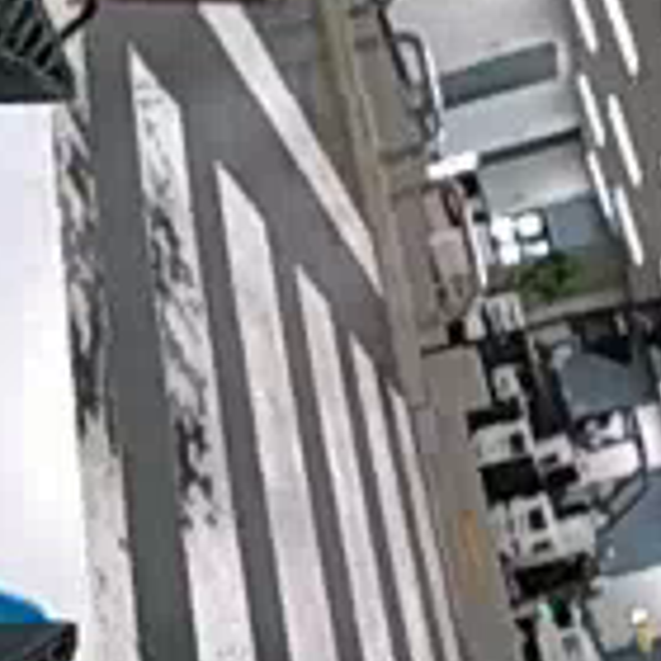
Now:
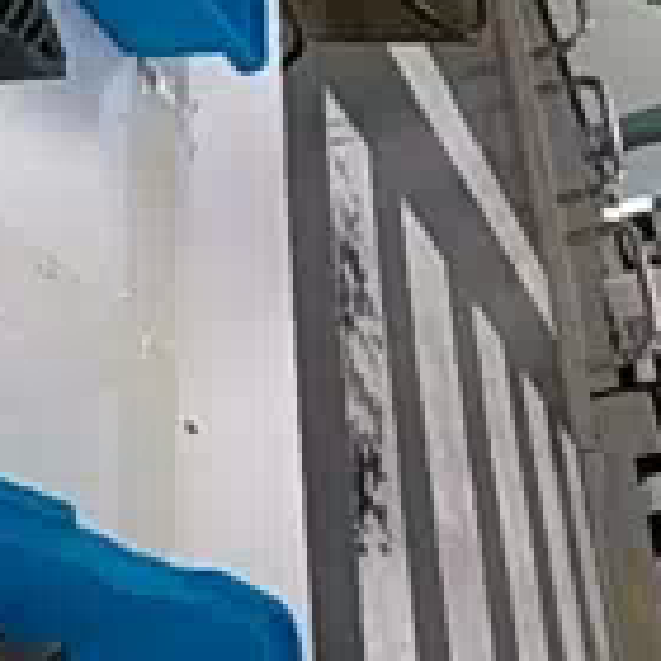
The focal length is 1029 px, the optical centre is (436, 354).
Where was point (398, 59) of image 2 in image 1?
[207, 14]
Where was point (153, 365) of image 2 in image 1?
out of view
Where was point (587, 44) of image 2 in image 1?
[406, 2]
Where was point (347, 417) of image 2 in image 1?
[166, 389]
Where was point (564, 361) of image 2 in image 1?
[392, 320]
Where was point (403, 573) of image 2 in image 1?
[231, 543]
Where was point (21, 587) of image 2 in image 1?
out of view
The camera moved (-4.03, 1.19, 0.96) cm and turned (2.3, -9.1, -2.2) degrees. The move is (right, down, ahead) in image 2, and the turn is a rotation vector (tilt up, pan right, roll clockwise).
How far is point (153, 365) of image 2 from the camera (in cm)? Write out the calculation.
Same point in image 1: out of view, so can't triangulate
Estimated depth ≈ 55.1 cm
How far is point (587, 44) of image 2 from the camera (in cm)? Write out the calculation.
Same point in image 1: (406, 2)
Lens distortion: small
Without the rotation = (406, 2) rotated by (-2.3, 9.1, 2.2) degrees = (582, 47)
Disparity in x = 582 − 587 = -5 px, too small to triangulate
Estimated depth ≈ 777.7 cm
